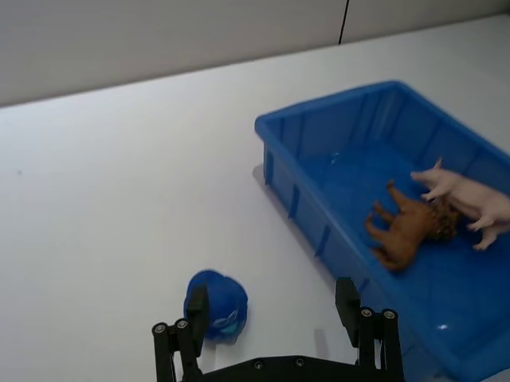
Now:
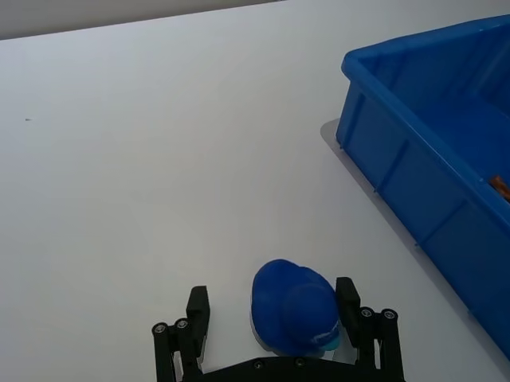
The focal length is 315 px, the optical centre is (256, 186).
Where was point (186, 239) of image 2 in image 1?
[138, 258]
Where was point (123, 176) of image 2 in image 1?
[93, 213]
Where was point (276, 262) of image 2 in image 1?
[205, 272]
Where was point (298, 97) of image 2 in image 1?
[238, 145]
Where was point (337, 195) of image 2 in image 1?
[260, 221]
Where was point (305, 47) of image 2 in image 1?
[248, 103]
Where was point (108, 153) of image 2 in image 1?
[82, 195]
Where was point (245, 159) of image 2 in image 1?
[190, 196]
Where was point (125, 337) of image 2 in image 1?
[87, 330]
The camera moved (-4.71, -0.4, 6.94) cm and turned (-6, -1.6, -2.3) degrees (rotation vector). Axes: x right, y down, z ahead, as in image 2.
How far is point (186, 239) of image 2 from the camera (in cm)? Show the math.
Same point in image 1: (138, 258)
Lens distortion: small
Without the rotation = (138, 258) rotated by (6, 1.6, 2.3) degrees = (148, 219)
Parallax in x = 148 - 186 = -38 px
Pixels from centre = 148 - 256 = -108 px
Depth = (focal length * move right - pixels from centre * move ahead) / parallax = (315 * (-4.71) - (-108) * 6.94) / (-38) = (-1483.65 - (-749.52)) / (-38) = -734.13 / (-38) = 19.3 cm
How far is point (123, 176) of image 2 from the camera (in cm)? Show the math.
Same point in image 1: (93, 213)
Lens distortion: small
Without the rotation = (93, 213) rotated by (6, 1.6, 2.3) degrees = (104, 174)
Parallax in x = 104 - 123 = -19 px
Pixels from centre = 104 - 256 = -152 px
Depth = (focal length * move right - pixels from centre * move ahead) / parallax = (315 * (-4.71) - (-152) * 6.94) / (-19) = (-1483.65 - (-1054.88)) / (-19) = -428.77 / (-19) = 22.6 cm
